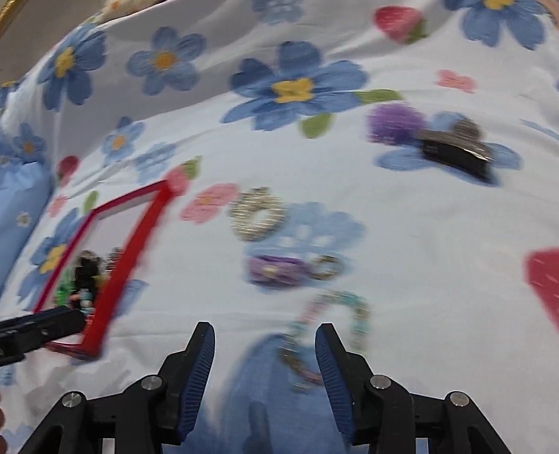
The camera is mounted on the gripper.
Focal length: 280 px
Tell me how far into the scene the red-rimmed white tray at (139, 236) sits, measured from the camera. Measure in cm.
Looks like 33.8 cm.
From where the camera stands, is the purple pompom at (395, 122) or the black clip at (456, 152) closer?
That would be the black clip.
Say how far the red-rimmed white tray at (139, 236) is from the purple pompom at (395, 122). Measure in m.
0.357 m or so.
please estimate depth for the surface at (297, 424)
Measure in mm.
133 mm.
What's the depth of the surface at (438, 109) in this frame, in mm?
Maybe 338 mm.
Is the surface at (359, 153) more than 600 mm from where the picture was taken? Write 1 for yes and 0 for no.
0
